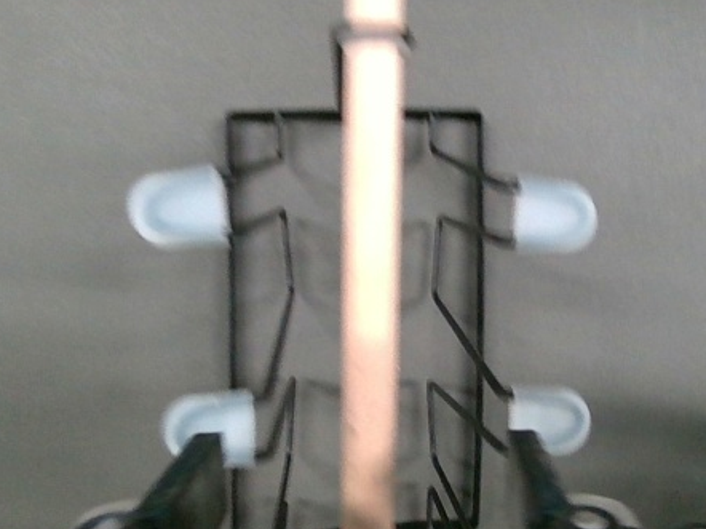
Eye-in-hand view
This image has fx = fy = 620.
what's the gap in depth from the wooden rod near 369,290 to pixel 248,374
Answer:
17.0 centimeters
What's the as-the-crow-flies distance from pixel 681,358 to the wooden rod near 369,290?
Answer:
25.5 centimeters
distance camera pixel 304,31
Answer:
32.1 centimeters
Camera-to-pixel 248,91 range?
Answer:
32.4 centimeters
